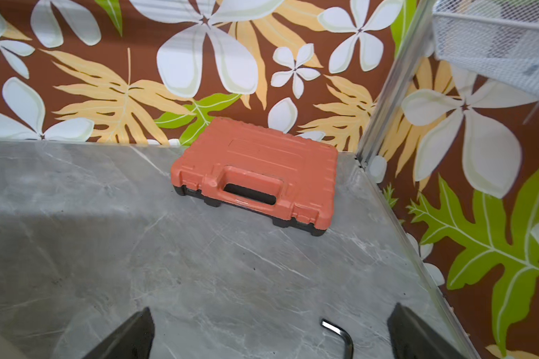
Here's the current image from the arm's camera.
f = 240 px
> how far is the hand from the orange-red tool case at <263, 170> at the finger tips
roughly 31.1 centimeters
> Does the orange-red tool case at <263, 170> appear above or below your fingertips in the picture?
above
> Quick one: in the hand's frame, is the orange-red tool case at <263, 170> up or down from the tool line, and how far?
6.2 centimeters down
